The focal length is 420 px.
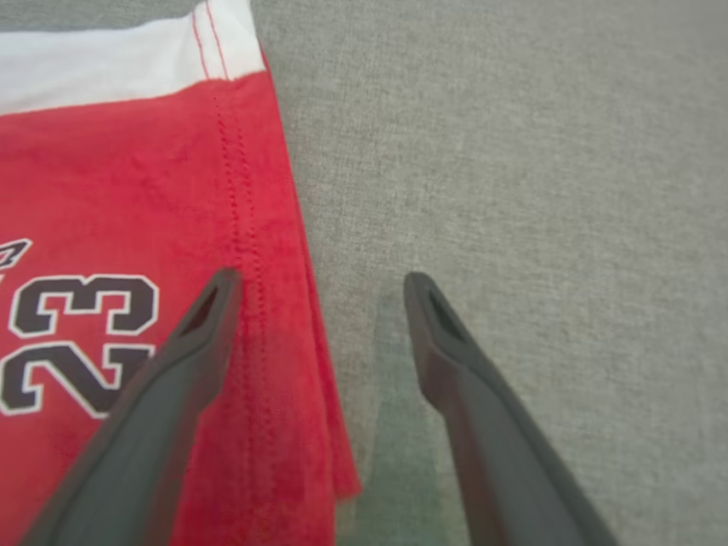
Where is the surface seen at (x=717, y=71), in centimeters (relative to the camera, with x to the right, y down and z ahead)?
(15.1, -8.6, 18.0)

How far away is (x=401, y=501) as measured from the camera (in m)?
0.105

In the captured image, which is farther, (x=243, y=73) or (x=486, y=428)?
(x=243, y=73)

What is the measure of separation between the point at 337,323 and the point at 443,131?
0.247 ft

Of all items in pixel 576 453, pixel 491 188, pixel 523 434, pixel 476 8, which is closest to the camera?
pixel 523 434

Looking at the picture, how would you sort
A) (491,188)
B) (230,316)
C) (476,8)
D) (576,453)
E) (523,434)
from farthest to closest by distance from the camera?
1. (476,8)
2. (491,188)
3. (576,453)
4. (230,316)
5. (523,434)

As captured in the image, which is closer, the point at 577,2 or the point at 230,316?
the point at 230,316

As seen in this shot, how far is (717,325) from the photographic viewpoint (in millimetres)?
137

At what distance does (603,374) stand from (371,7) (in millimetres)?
150

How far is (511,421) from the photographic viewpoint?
7.0 cm

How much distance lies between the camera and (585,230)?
0.454 ft

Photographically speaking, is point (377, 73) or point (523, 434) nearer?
point (523, 434)

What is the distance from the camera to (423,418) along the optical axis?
0.364 ft

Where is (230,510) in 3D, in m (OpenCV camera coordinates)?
(-0.030, 0.054, 0.092)

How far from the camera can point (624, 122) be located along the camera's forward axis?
0.518 ft

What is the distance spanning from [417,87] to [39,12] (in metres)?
0.136

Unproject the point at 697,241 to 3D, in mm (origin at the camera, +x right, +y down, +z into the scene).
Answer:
(112, -11, 146)

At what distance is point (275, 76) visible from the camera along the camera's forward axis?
0.447ft

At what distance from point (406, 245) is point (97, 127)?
9.9cm

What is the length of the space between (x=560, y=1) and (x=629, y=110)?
6.0 centimetres

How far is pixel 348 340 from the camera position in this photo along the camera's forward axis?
0.114m

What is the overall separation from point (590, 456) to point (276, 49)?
0.159 meters

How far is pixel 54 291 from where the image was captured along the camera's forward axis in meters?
0.094
